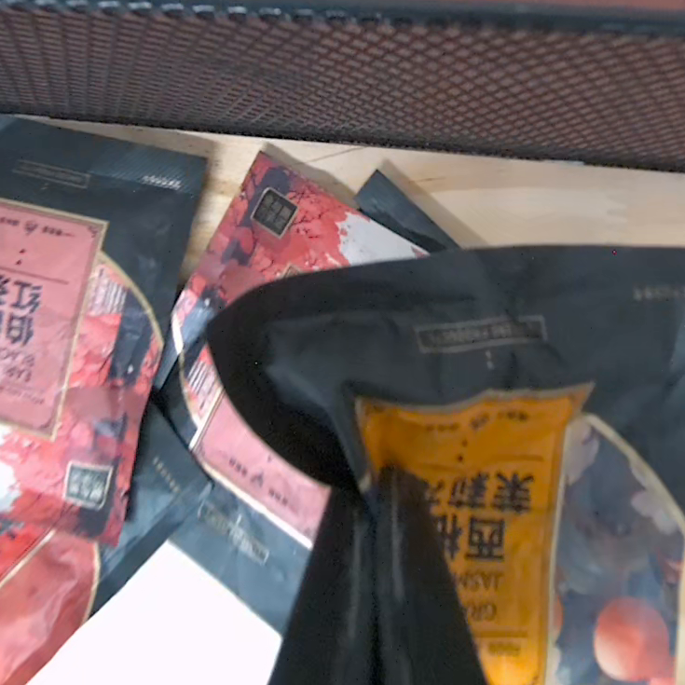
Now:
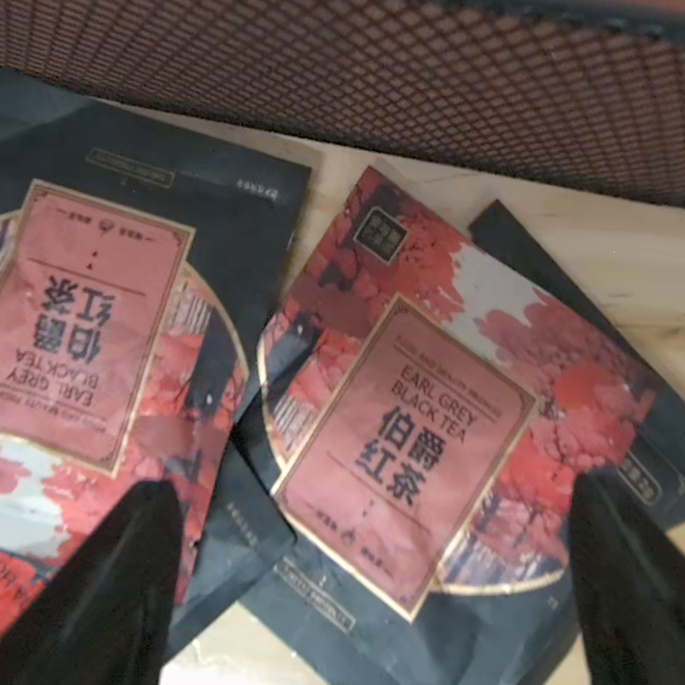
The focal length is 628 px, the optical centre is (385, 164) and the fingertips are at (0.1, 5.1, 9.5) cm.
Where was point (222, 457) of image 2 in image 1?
[143, 417]
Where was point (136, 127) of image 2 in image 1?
[55, 137]
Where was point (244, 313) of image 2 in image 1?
[157, 292]
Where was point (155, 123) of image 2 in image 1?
[71, 132]
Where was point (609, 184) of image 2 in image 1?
[497, 145]
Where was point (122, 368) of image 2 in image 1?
[53, 347]
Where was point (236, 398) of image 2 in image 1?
[153, 366]
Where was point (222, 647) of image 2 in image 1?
[157, 581]
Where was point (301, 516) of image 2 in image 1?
[216, 465]
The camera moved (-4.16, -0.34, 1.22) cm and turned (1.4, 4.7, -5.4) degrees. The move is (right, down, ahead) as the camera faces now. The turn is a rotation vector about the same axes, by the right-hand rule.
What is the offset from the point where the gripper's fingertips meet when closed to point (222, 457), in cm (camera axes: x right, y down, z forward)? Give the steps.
In image 1: (143, 417)
Lens distortion: small
Corrected for the turn = (143, 417) rotated by (-1.4, -4.7, 5.4) degrees = (54, 417)
Disparity in x = 54 − 222 = -168 px
Pixels from centre = 54 − 385 = -331 px
Depth = (focal length × move right − pixels from centre × move ahead) ÷ disparity = (628 × (-4.16) − (-331) × 1.22) ÷ (-168) = (-2612.48 − (-403.82)) ÷ (-168) = -2208.66 ÷ (-168) = 13.1 cm
Right of the camera ≈ -3.4 cm
Down from the camera ≈ 5.7 cm
From the fingertips = (right, down, depth) − fingertips = (-3.4, 5.7, 13.1) − (0.1, 5.1, 9.5) = (-3.5, 0.6, 3.6) cm
Between the fingers? no
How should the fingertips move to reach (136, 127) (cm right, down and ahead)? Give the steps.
In image 1: (55, 137)
Lens distortion: small
Corrected for the turn = (55, 137) rotated by (-1.4, -4.7, 5.4) degrees = (-10, 117)
Disparity in x = -10 − 136 = -146 px
Pixels from centre = -10 − 385 = -395 px
Depth = (focal length × move right − pixels from centre × move ahead) ÷ disparity = (628 × (-4.16) − (-395) × 1.22) ÷ (-146) = (-2612.48 − (-481.9)) ÷ (-146) = -2130.58 ÷ (-146) = 14.6 cm
Right of the camera = (x − centre x) × depth ÷ focal length = (136 − 385) × 14.6 ÷ 628 = -5.8 cm
Down from the camera = (y − centre y) × depth ÷ focal length = (127 − 164) × 14.6 ÷ 628 = -0.9 cm
From the fingertips = (right, down, depth) − fingertips = (-5.8, -0.9, 14.6) − (0.1, 5.1, 9.5) = (-5.9, -6.0, 5.1) cm
Between the fingers? no
